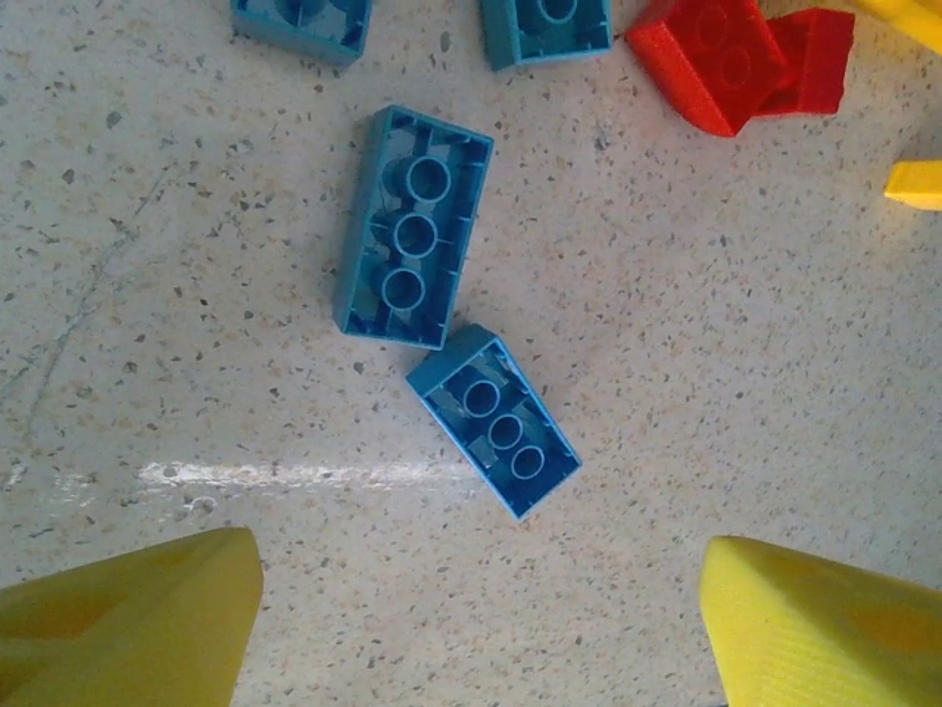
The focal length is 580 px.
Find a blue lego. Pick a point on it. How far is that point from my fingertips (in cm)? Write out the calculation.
Where the fingertips would meet: at (478, 563), depth ≈ 9.3 cm
Blue lego: at (423, 170), depth ≈ 16.6 cm
Ahead = object depth − fingertip depth = 16.6 − 9.3 = 7.3 cm
Right of the fingertips ≈ -1.5 cm
Down from the fingertips ≈ -8.7 cm
Total distance = √(ahead² + right² + down²) = √(7.3² + (-1.5)² + (-8.7)²) = 11.5 cm
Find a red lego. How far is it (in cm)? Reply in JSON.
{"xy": [711, 55], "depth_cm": 18.4}
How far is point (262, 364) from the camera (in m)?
0.180
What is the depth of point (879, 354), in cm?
29.3
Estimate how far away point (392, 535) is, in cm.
21.5
